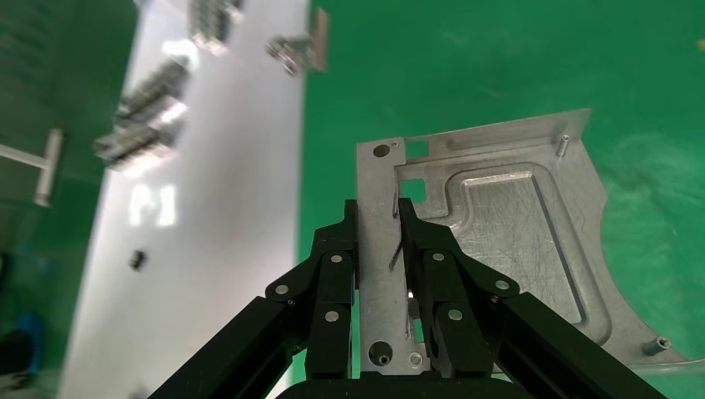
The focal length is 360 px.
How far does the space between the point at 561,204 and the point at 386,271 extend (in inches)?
3.84

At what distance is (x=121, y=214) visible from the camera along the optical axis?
1.763ft

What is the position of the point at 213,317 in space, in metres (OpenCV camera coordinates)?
(-0.163, 0.133, 0.420)

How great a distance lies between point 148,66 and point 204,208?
1.096 ft

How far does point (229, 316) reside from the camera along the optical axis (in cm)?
41.2

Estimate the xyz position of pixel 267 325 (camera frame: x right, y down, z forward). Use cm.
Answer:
(-2.3, 3.2, 9.4)

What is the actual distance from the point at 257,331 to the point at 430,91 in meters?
0.25

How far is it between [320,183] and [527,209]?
0.17 meters

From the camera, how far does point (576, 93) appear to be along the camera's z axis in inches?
9.63

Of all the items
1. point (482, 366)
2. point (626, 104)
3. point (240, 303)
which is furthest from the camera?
point (240, 303)

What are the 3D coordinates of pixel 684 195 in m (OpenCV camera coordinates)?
(0.188, -0.005, 0.204)

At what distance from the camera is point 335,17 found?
0.35 meters

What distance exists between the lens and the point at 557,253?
16.5cm

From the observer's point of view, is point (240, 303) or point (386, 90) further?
point (240, 303)

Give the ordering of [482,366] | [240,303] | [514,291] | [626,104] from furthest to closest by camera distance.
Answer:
[240,303] > [626,104] > [514,291] > [482,366]

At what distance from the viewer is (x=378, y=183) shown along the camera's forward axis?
6.57 inches

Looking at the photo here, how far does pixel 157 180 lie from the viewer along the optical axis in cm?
52.6

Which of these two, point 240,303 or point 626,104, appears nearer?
point 626,104

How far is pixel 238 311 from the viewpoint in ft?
1.34

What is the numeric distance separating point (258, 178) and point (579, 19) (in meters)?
0.36

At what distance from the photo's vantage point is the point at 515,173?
18.7 centimetres

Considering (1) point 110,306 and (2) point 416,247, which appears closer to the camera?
(2) point 416,247

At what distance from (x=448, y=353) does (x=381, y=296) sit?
54mm
